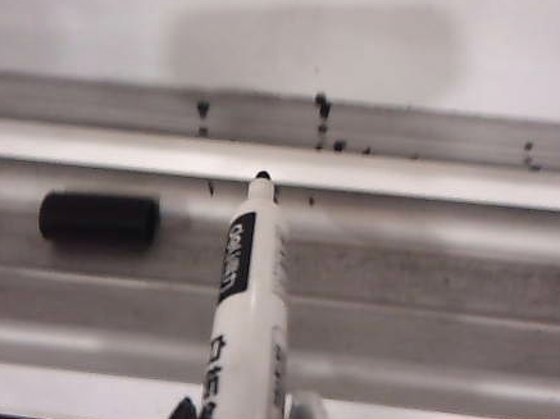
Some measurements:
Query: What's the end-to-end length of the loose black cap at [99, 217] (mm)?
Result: 36 mm
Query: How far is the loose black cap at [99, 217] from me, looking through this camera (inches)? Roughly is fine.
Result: 7 in
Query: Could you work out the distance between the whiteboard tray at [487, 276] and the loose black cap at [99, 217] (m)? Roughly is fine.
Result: 0.12 m
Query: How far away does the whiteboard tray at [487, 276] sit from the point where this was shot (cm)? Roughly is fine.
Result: 17 cm
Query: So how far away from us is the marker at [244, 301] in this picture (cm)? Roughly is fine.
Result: 12 cm
